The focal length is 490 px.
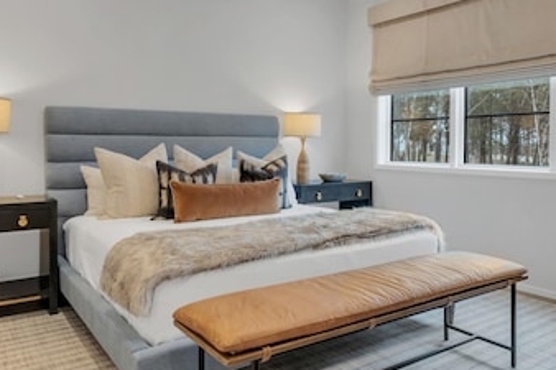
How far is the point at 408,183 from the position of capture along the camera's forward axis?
16.0 feet

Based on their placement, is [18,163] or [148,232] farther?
[18,163]

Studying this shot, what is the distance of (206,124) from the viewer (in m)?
4.43

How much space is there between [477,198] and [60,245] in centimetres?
342

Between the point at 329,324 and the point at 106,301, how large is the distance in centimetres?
129

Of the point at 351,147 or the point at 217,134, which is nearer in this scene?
the point at 217,134

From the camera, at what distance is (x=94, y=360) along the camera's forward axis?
271 cm

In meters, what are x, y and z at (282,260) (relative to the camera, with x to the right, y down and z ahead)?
(0.02, 0.38, 2.47)

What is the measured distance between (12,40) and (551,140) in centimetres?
413

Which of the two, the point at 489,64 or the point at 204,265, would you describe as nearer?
the point at 204,265

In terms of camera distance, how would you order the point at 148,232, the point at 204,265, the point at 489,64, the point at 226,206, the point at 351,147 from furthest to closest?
the point at 351,147 > the point at 489,64 > the point at 226,206 > the point at 148,232 > the point at 204,265

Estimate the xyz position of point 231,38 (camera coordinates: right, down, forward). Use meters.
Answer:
(-0.44, -1.39, 4.68)

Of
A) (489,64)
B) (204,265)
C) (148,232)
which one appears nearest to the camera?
(204,265)

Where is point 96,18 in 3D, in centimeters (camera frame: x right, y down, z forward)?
(-146, -133, 398)

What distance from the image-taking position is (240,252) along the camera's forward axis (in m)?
2.37

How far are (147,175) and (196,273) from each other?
1.55 metres

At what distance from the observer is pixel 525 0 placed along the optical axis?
3765mm

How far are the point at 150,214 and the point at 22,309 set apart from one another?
1.07m

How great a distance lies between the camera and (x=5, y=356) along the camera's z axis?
2775 millimetres

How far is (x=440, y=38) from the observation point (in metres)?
4.41

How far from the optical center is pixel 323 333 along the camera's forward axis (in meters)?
1.88

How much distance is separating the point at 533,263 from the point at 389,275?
2.11 metres

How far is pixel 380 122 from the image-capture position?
5.23 metres
